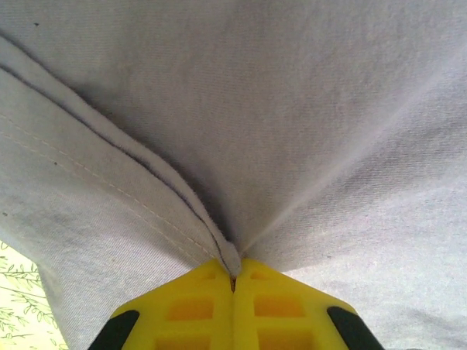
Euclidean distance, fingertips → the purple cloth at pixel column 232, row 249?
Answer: The gap is 0.8 cm.
